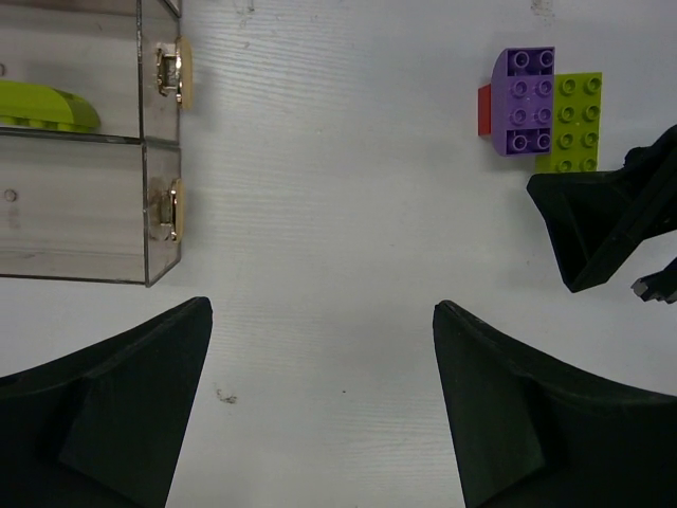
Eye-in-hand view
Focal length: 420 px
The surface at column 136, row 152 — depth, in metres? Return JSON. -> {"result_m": 0.272}
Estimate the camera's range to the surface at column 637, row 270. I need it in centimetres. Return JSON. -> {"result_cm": 32.0}
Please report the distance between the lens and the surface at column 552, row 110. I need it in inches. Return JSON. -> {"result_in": 9.9}
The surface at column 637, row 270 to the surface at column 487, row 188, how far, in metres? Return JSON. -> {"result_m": 0.142}
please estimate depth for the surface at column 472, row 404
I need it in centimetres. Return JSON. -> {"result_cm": 10.6}
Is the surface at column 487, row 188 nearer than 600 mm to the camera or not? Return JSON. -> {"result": true}
